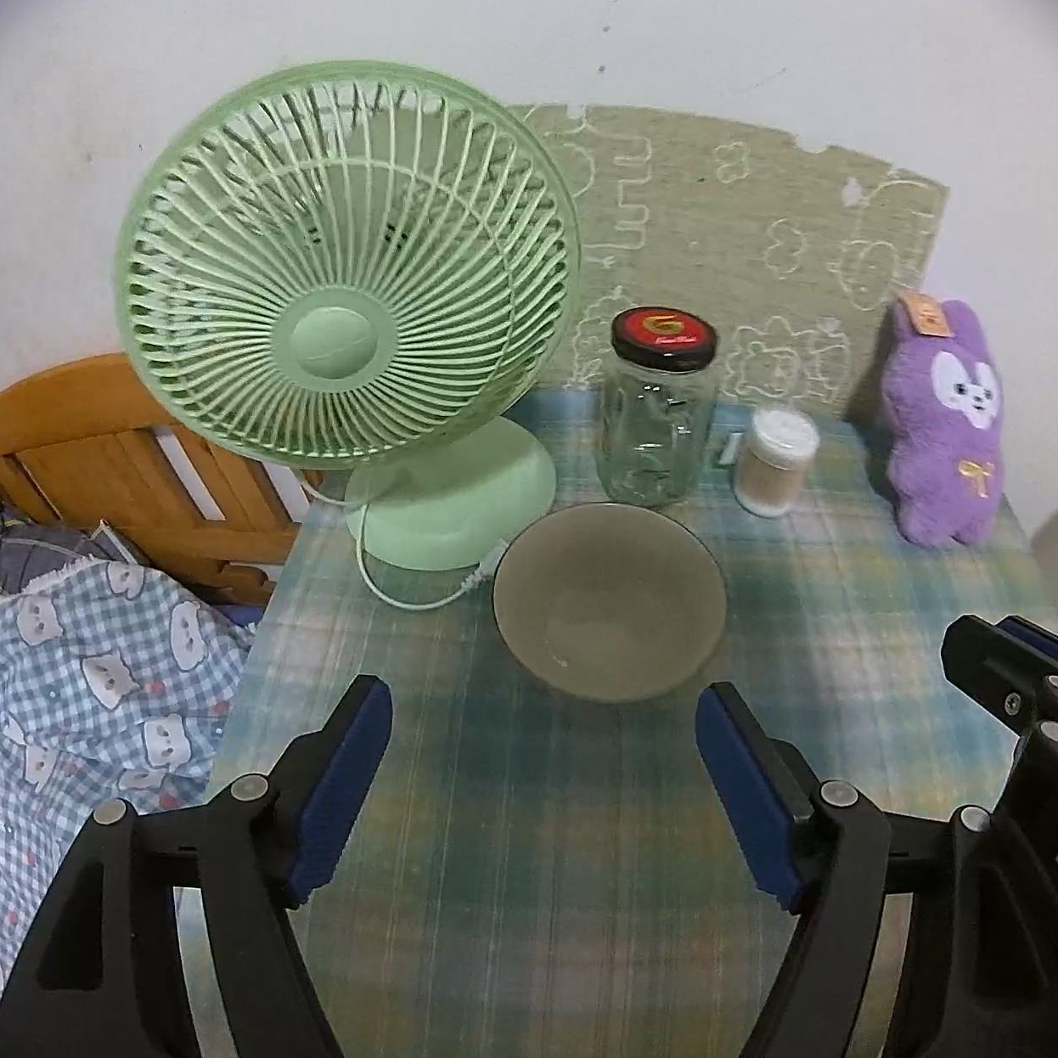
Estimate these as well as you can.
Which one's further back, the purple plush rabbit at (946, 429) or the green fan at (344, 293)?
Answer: the purple plush rabbit
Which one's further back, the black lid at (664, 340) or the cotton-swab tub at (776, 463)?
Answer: the cotton-swab tub
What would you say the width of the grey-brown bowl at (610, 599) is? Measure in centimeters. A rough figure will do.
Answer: about 12 centimeters
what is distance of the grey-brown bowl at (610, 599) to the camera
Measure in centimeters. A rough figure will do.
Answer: about 32 centimeters
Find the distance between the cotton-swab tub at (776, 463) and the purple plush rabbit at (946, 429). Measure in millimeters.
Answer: about 165 millimeters
